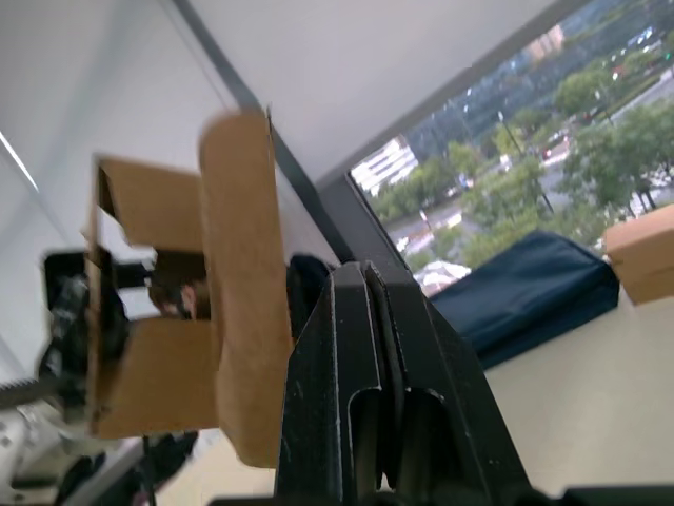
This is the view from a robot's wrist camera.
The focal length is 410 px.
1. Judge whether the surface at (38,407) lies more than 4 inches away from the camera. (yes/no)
Yes.
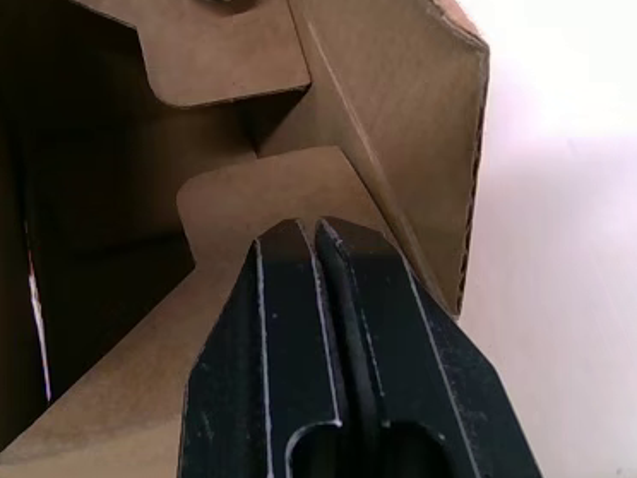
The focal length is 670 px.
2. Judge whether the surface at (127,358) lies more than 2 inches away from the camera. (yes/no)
Yes.
